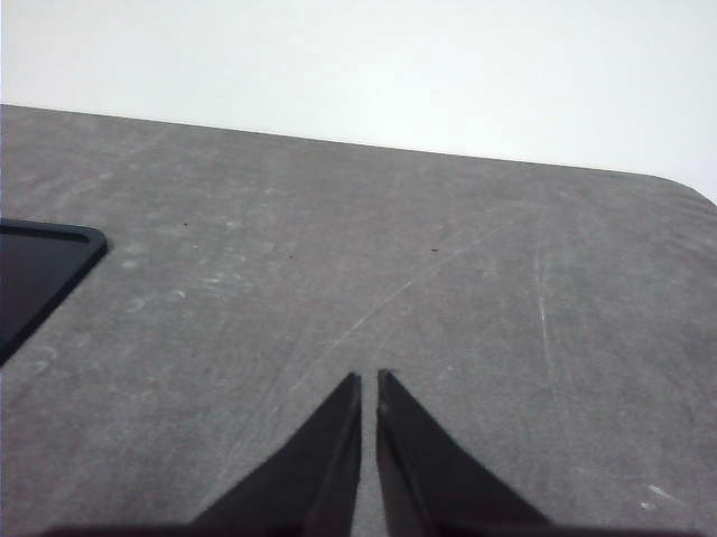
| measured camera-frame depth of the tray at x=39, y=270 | 36 centimetres. |
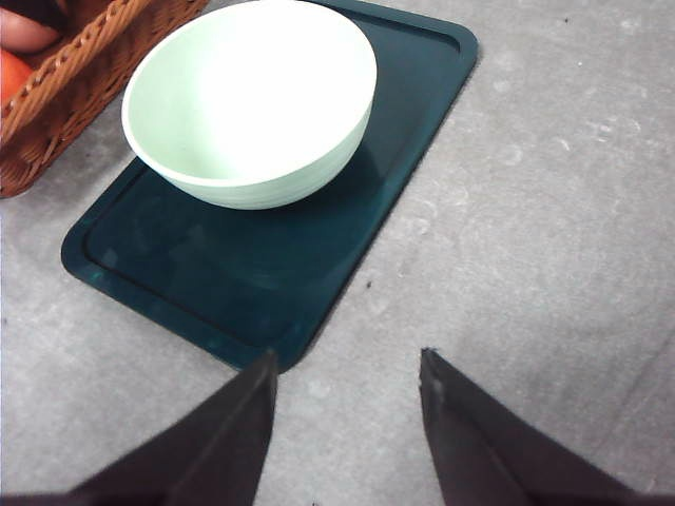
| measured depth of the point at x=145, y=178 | 30 centimetres. |
